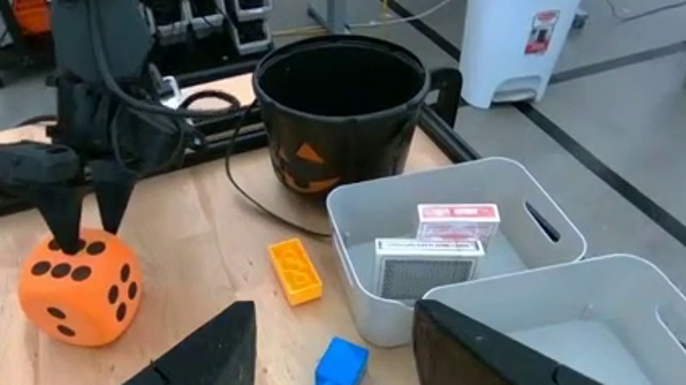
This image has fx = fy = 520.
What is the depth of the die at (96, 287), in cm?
44.0
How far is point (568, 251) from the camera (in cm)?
44.6
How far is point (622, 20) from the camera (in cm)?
267.2
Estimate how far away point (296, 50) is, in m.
0.59
